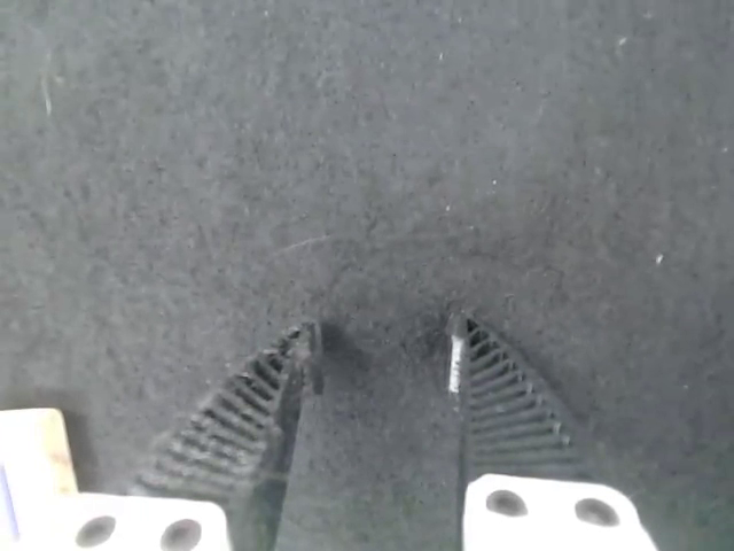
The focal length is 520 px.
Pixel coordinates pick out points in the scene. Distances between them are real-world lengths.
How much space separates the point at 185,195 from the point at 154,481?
6.3 cm

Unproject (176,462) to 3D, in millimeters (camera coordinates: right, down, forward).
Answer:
(-29, 31, 83)

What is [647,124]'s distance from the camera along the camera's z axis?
115mm

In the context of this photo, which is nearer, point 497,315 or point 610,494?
point 610,494

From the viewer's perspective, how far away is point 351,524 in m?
0.128

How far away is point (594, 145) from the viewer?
11.5cm

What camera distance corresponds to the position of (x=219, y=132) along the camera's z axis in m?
0.117

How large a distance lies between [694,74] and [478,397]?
8.5 cm

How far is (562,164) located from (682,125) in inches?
1.07

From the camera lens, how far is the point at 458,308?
120 mm

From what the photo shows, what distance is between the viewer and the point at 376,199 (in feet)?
0.386

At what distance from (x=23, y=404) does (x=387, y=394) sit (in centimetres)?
8.8

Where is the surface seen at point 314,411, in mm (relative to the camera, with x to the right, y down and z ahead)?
(-11, 34, 124)

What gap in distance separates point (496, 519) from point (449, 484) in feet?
0.189

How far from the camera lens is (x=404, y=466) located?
0.411 feet

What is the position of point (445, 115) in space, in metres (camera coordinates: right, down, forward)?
(0.019, -0.034, 0.115)

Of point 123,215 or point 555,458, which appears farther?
point 123,215

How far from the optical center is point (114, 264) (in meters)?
0.122

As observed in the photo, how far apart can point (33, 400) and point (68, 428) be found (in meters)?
0.011

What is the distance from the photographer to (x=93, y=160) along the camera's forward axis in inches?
4.66

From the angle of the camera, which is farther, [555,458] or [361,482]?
[361,482]
